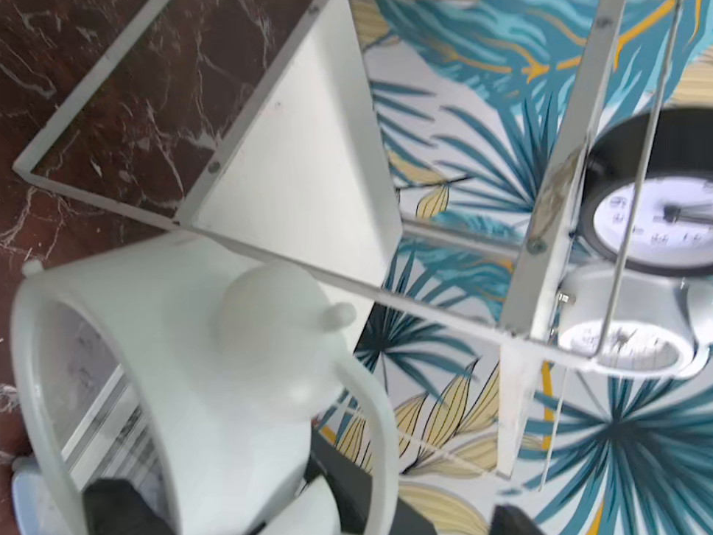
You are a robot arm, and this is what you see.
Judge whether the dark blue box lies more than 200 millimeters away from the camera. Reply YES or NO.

The camera can't see the dark blue box from here.

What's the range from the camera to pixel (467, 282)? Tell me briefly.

Looks like 1031 millimeters.

